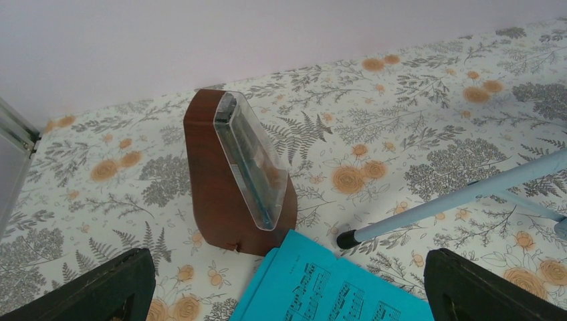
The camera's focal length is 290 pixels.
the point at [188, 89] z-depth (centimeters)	53.9
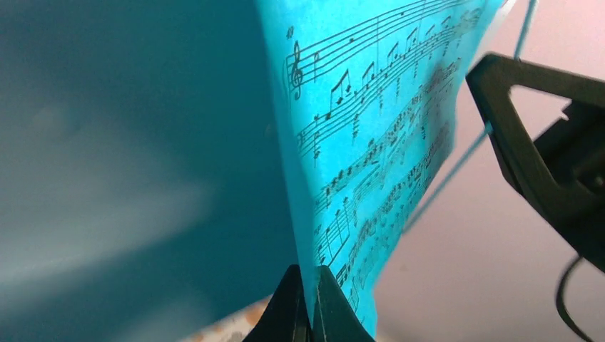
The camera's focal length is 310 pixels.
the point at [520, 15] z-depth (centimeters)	45.0
